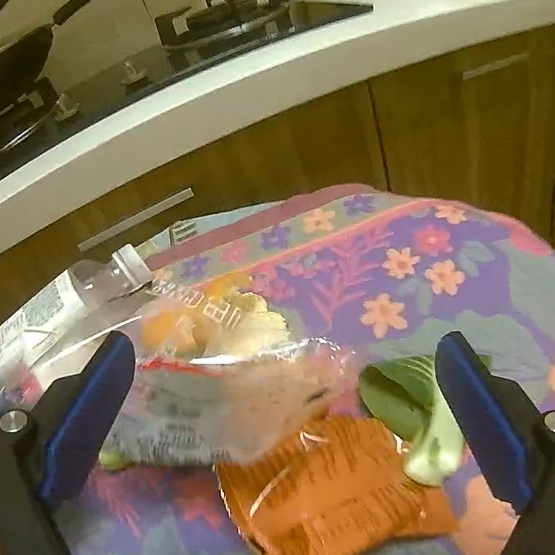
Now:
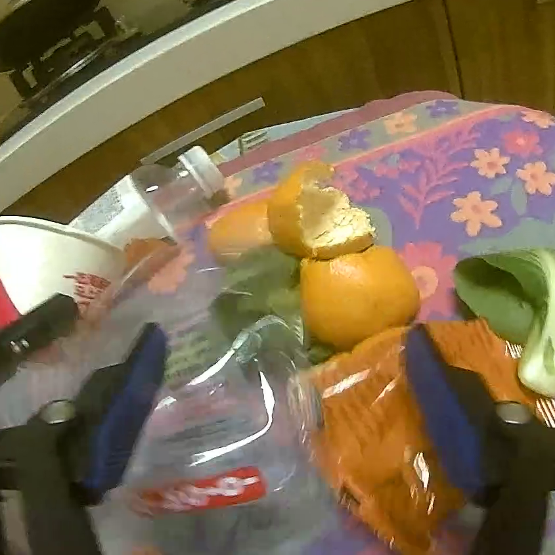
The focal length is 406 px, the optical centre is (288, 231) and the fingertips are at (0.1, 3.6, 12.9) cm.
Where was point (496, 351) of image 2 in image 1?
[390, 445]
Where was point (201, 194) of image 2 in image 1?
[132, 288]
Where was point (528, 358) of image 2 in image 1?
[413, 455]
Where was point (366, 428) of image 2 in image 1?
[273, 493]
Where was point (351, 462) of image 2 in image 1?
[259, 519]
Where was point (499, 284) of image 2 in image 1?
[393, 391]
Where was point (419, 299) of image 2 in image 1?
[326, 396]
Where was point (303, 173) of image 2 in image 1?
[225, 279]
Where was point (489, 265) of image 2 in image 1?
[384, 375]
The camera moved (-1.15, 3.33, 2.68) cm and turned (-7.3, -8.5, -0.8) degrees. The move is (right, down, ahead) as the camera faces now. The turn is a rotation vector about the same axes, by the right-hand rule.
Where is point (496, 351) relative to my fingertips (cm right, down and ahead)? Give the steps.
Same point in image 1: (390, 445)
Lens distortion: too large to triangulate
Depth by eye ~ 14.7 cm
Right of the camera ~ 8.6 cm
Down from the camera ~ 4.9 cm
From the fingertips = (right, down, depth) - fingertips = (8.6, 4.9, 14.7) - (0.1, 3.6, 12.9) = (8.5, 1.3, 1.8) cm
Would the fingertips close on that exact spot? no
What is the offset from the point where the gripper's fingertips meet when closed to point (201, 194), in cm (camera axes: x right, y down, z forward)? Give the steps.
Same point in image 1: (132, 288)
Lens distortion: too large to triangulate
Depth by eye ~ 30.2 cm
Right of the camera ~ -6.6 cm
Down from the camera ~ -2.9 cm
From the fingertips = (right, down, depth) - fingertips = (-6.6, -2.9, 30.2) - (0.1, 3.6, 12.9) = (-6.7, -6.5, 17.3) cm
Would the fingertips close on that exact spot? no
